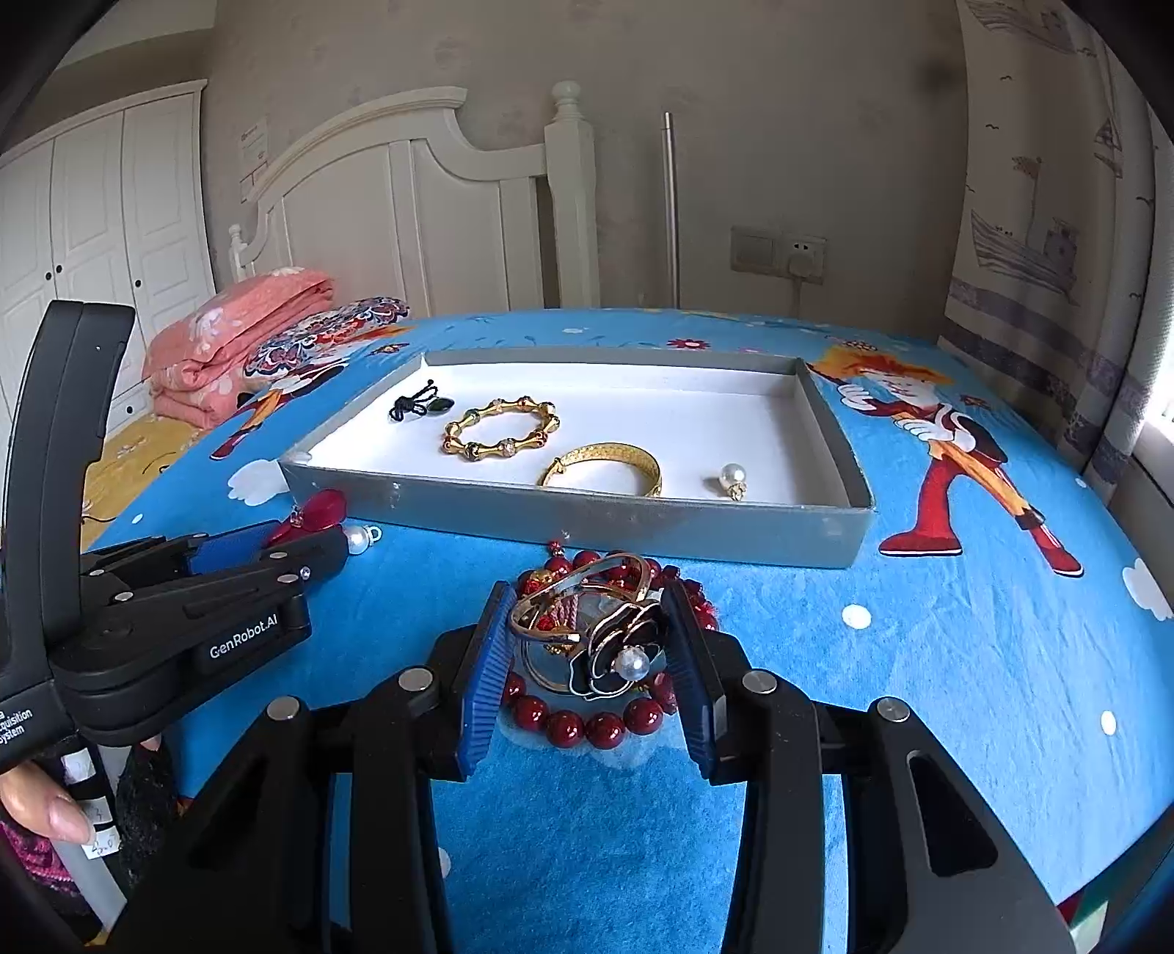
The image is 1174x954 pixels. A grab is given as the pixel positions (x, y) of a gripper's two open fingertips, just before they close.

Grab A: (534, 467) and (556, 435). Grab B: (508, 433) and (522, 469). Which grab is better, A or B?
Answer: B

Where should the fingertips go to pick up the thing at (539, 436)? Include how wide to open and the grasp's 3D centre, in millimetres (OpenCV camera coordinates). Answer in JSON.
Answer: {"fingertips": [[458, 471], [486, 440]], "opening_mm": 34, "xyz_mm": [-67, -17, 254]}

